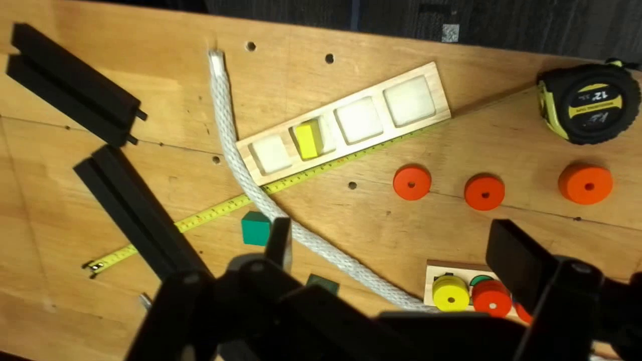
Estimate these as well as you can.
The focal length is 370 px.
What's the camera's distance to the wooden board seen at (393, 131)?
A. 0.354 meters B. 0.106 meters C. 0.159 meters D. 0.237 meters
A

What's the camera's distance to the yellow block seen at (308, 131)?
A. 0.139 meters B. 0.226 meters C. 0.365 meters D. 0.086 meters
C

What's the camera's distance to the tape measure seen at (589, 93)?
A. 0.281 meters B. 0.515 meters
A

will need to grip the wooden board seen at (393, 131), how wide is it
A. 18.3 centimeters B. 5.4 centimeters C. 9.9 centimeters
B

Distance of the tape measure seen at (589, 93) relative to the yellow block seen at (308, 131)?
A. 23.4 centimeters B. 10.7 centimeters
A

